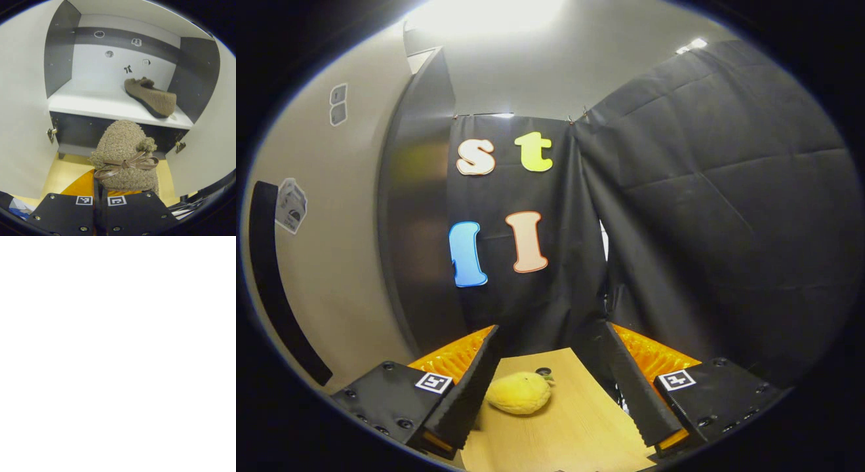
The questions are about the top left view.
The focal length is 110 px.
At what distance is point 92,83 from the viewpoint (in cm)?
47.8

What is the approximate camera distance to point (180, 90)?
42.8cm

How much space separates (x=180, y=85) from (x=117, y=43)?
369 mm

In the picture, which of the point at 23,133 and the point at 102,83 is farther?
the point at 102,83

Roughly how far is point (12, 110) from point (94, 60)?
0.438 metres

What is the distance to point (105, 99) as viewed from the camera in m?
0.379

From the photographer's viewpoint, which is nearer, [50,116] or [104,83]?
[50,116]

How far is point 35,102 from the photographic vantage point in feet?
0.666

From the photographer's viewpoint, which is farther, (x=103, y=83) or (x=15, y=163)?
(x=103, y=83)

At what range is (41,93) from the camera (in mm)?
222

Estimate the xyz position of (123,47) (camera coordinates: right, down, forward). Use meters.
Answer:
(0.047, -0.376, 0.394)

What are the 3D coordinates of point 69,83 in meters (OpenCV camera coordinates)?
(-0.226, -0.193, 0.433)

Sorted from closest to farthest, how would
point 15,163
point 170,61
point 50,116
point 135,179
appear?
point 135,179, point 15,163, point 50,116, point 170,61

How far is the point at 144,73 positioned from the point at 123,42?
0.690ft

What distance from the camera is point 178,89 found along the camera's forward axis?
0.441 metres

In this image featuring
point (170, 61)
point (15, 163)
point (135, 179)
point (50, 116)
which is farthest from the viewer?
point (170, 61)

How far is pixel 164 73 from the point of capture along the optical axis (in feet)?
1.614

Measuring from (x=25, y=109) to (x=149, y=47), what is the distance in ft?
1.909

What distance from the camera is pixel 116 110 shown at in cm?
34.2

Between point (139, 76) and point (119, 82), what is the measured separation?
11.6cm

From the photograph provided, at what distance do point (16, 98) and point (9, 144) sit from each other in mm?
108

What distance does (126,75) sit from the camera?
49.7cm

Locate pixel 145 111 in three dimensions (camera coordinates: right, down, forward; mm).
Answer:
(102, -27, 372)
